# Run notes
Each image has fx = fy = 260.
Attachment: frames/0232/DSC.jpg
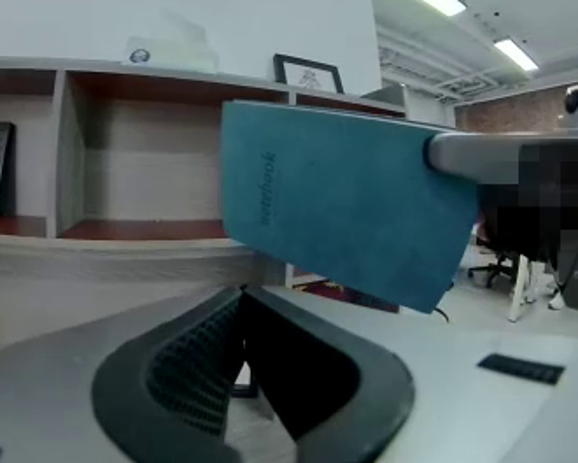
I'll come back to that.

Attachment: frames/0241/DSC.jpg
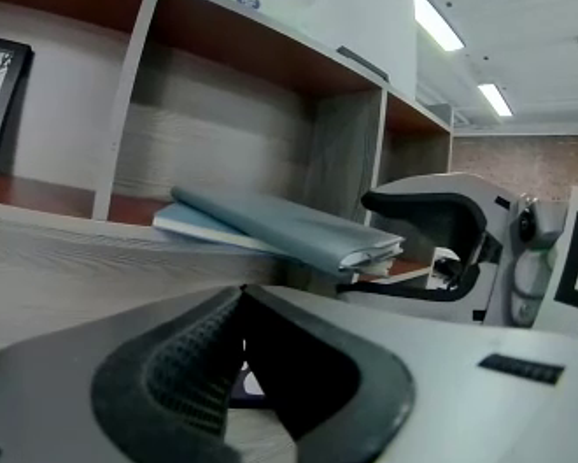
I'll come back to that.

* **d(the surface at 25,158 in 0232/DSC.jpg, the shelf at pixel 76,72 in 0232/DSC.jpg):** 20 centimetres.
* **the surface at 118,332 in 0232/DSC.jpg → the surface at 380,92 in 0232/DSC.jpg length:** 58 centimetres.
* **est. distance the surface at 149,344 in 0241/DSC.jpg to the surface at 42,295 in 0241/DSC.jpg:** 32 centimetres.
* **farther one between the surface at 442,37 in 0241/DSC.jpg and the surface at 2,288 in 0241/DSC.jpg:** The surface at 442,37 in 0241/DSC.jpg.
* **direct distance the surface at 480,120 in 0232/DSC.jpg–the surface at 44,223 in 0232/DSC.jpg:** 575 centimetres.
